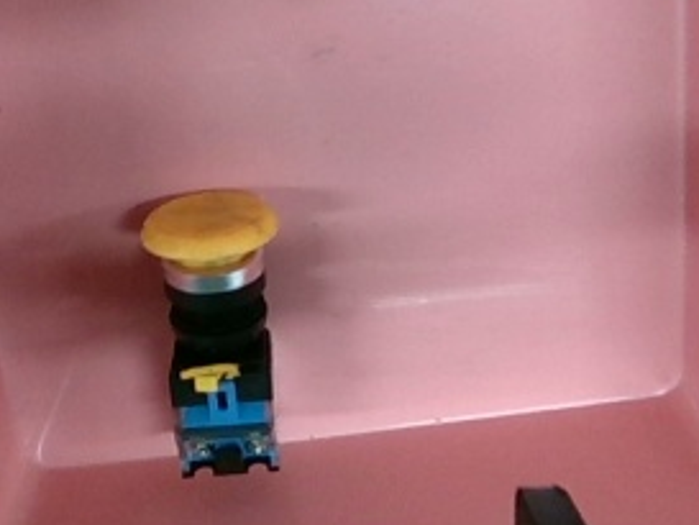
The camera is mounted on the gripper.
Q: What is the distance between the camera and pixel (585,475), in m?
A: Around 0.312 meters.
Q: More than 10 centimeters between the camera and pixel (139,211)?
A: yes
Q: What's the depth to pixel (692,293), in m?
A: Its depth is about 0.316 meters.
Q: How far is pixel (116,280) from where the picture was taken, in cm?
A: About 30.7 centimeters from the camera.
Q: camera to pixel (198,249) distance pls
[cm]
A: It's 26.4 centimeters away.
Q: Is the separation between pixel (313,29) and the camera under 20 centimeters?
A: no
